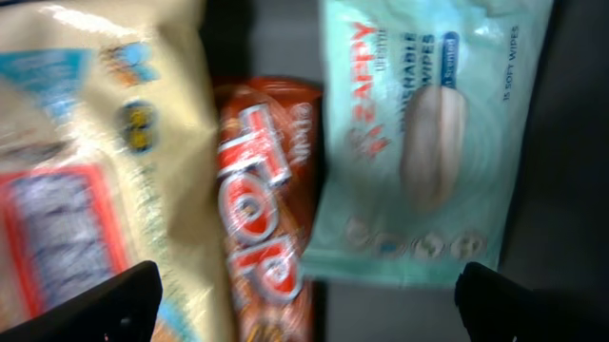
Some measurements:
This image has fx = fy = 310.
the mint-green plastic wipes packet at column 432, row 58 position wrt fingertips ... Right: 4.1 cm, up: 6.1 cm, forward: 3.4 cm
